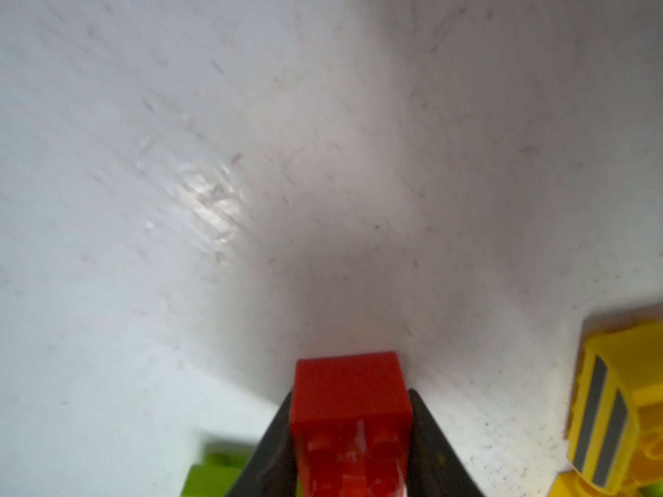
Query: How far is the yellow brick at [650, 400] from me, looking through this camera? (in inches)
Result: 3.0 in
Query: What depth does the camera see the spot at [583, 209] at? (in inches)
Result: 2.7 in
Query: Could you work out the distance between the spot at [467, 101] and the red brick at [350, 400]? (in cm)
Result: 7.5 cm
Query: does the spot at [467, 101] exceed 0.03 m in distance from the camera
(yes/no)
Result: yes
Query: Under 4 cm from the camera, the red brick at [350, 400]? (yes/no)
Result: no
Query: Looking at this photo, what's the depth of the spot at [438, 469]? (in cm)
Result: 6.2 cm
